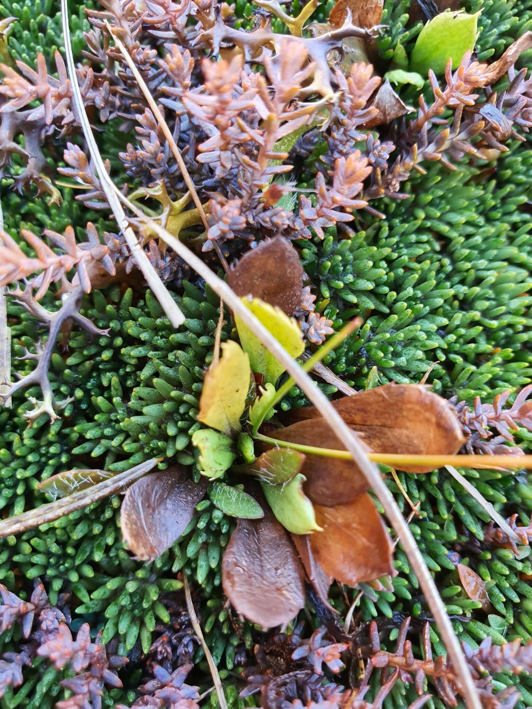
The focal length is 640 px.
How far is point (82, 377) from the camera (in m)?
0.099
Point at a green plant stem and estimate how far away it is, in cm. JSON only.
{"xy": [318, 357], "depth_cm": 6.9}
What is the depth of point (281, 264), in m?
0.085
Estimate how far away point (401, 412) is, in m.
0.082
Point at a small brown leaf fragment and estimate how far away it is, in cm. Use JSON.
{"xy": [397, 421], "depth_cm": 8.3}
